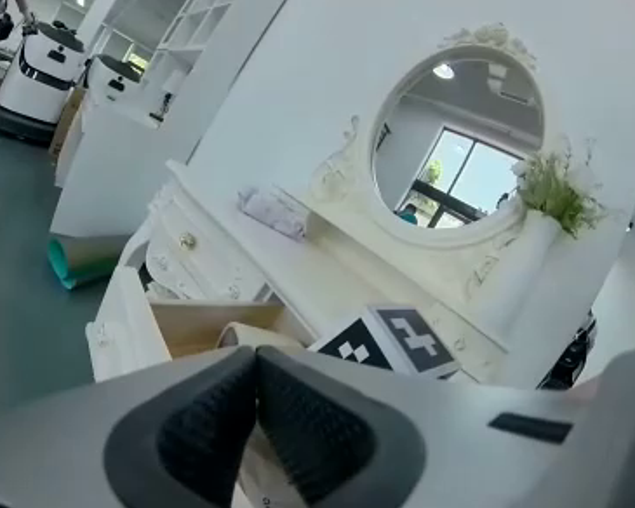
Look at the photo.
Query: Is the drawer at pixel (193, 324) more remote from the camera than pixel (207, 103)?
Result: No.
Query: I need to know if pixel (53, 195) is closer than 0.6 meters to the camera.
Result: No.
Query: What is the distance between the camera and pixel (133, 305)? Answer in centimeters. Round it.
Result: Around 19 centimeters.
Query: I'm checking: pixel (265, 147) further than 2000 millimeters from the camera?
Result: No.
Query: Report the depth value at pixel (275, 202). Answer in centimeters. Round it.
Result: Around 58 centimeters.
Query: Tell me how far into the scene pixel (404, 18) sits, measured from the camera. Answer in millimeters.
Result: Around 757 millimeters.
